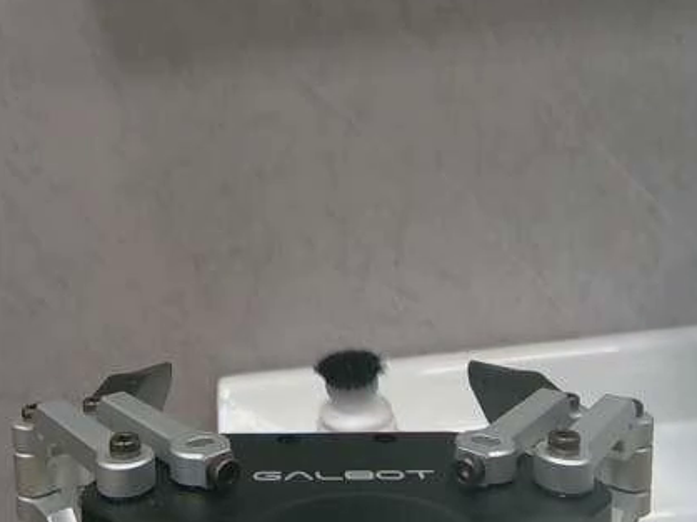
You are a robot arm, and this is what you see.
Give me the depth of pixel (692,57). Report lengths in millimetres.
Around 499 millimetres

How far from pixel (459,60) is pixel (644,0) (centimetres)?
Around 14.0 centimetres

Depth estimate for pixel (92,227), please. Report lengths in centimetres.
Around 48.0 centimetres

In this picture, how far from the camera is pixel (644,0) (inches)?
Around 19.0 inches

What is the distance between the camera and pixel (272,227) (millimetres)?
Around 495 millimetres

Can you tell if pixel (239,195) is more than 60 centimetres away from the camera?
No

